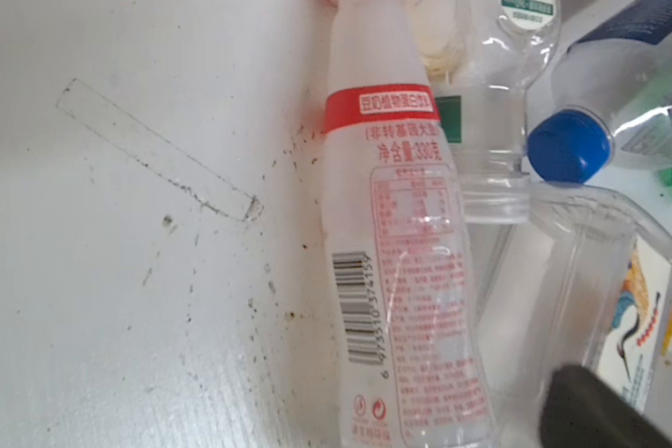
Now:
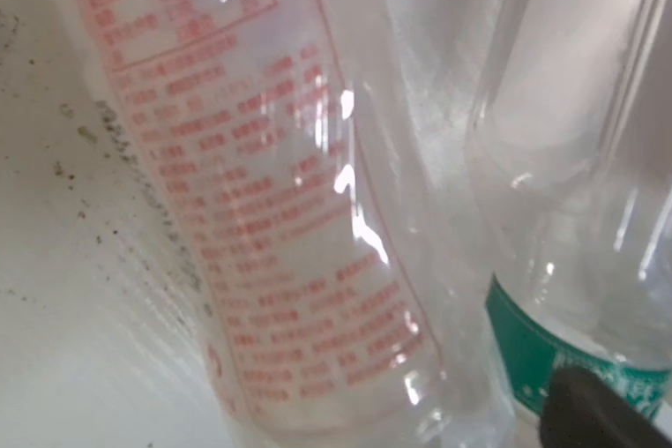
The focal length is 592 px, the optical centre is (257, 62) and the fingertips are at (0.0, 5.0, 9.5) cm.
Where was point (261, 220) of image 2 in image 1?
[430, 324]
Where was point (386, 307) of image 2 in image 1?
[474, 387]
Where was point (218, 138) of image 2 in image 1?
[423, 279]
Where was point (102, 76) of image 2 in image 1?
[371, 239]
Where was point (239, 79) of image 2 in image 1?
[436, 255]
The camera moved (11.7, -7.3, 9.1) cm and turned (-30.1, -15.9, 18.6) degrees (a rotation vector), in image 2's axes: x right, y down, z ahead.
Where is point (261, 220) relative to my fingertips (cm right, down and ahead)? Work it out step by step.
In image 1: (430, 324)
Lens distortion: small
Corrected for the turn = (430, 324) rotated by (30.1, 15.9, -18.6) degrees = (644, -88)
Shift in x = 644 - 261 = 383 px
Pixels from centre = 644 - 257 = 387 px
Depth = (focal length * move right - pixels from centre * move ahead) / shift = (592 * 11.7 - 387 * 9.1) / 383 = (6926.4 - 3521.7) / 383 = 3404.7 / 383 = 8.9 cm
Right of the camera ≈ 0.1 cm
Down from the camera ≈ 2.2 cm
From the fingertips = (right, down, depth) - fingertips = (0.1, 2.2, 8.9) - (0.0, 5.0, 9.5) = (0.1, -2.8, -0.6) cm
Would closing now pinch that exact spot? no
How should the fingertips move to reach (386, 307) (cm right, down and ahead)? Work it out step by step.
In image 1: (474, 387)
Lens distortion: small
Corrected for the turn = (474, 387) rotated by (30.1, 15.9, -18.6) degrees = (701, -41)
Shift in y = -41 - 307 = -348 px
Pixels from centre = -41 - 62 = -103 px
Depth = (focal length * move down - pixels from centre * move ahead) / shift = (592 * (-7.3) - (-103) * 9.1) / (-348) = (-4321.6 - (-937.3)) / (-348) = -3384.3 / (-348) = 9.7 cm
Right of the camera ≈ 2.1 cm
Down from the camera ≈ 3.8 cm
From the fingertips = (right, down, depth) - fingertips = (2.1, 3.8, 9.7) - (0.0, 5.0, 9.5) = (2.1, -1.2, 0.2) cm
Would closing now pinch that exact spot? maybe
